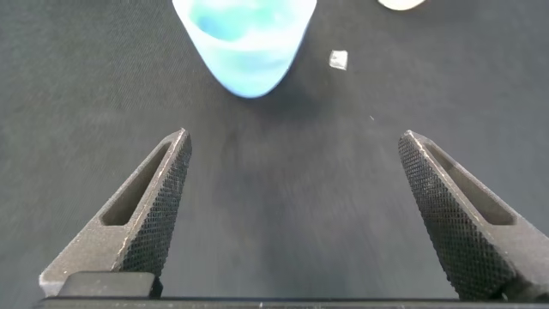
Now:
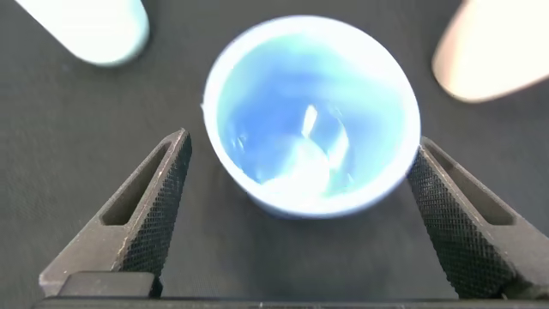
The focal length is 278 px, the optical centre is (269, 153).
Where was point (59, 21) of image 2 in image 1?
out of view
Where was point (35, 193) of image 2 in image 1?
[35, 92]
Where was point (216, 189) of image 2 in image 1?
[185, 85]
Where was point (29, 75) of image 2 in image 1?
out of view
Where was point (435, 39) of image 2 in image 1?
out of view
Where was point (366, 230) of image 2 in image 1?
[305, 114]
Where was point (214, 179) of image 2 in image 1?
[184, 78]
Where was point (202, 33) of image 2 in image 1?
out of view
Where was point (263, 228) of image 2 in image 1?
[224, 114]
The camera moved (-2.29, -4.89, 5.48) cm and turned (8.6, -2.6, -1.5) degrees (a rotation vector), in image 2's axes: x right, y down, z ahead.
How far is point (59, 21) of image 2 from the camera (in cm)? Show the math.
Match in image 1: out of view, so can't triangulate
Depth ≈ 17.1 cm
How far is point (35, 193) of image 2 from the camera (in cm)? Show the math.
Match in image 1: (35, 92)
Lens distortion: small
With the camera's turn undone = (35, 92) rotated by (-8.6, 2.6, 1.5) degrees = (62, 130)
Shift in y = 130 − 193 = -63 px
Pixels from centre = 130 − 153 = -23 px
Depth = (focal length × move down − pixels from centre × move ahead) / shift = (278 × (-4.89) − (-23) × 5.48) / (-63) = (-1359.42 − (-126.04)) / (-63) = -1233.38 / (-63) = 19.6 cm
